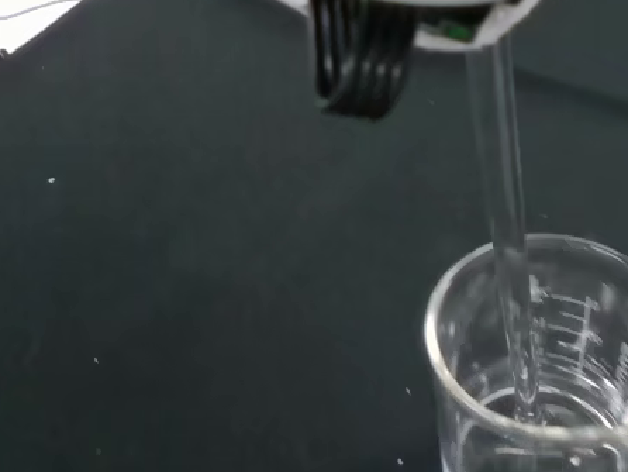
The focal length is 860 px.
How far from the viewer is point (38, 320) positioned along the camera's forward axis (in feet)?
1.283

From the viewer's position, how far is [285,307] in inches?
14.72

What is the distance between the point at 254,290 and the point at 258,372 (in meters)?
0.042

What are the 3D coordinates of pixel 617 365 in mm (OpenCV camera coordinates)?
(96, 41, 275)

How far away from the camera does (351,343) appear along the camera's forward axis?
357mm

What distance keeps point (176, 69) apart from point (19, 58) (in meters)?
0.106

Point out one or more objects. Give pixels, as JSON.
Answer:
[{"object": "glass rod", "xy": [510, 251]}]

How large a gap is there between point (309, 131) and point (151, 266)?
0.109m

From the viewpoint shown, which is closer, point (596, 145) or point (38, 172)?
point (596, 145)

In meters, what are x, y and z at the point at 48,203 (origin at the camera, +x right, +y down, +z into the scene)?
(-0.135, -0.017, 0.439)

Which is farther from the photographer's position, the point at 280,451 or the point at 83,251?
the point at 83,251

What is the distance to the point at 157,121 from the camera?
0.467 m

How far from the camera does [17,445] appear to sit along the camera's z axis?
352mm

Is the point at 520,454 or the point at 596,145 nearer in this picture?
the point at 520,454

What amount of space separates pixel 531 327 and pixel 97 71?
0.323 meters

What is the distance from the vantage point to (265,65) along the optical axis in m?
0.484

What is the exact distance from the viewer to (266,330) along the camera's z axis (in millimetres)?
368

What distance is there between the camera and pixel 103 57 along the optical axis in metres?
0.513
